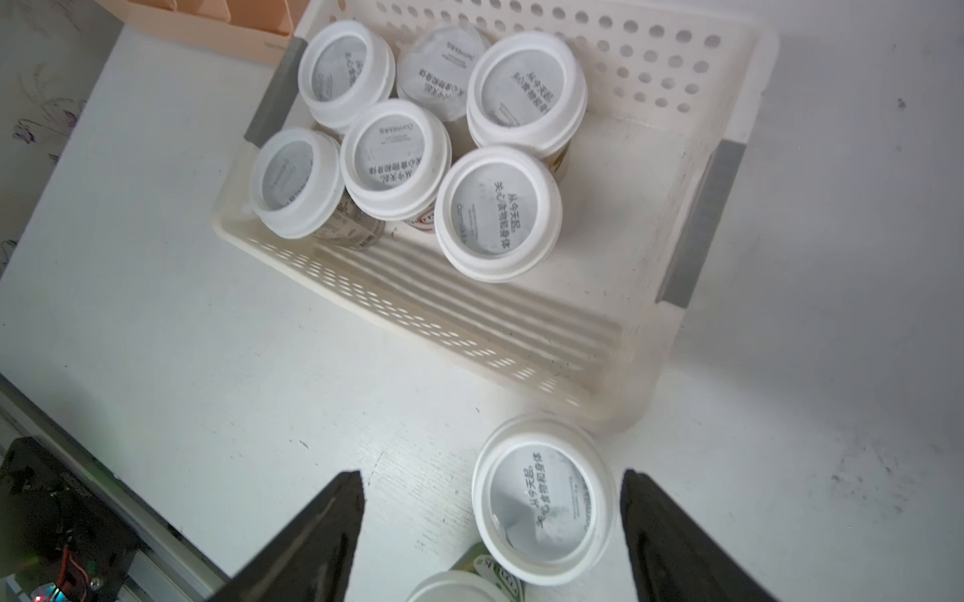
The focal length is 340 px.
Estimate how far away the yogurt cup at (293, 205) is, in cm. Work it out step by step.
True size ~ 5.9 cm
Opposite edges: (264, 223), (342, 177)
Apparent size = sqrt((342 - 264)**2 + (223 - 177)**2) = 91 px
Distance from the camera = focal length * true size / apparent size = 340 * 5.9 / 91 = 22.0 cm
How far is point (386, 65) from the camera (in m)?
0.230
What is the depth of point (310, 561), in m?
0.070
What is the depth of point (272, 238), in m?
0.257
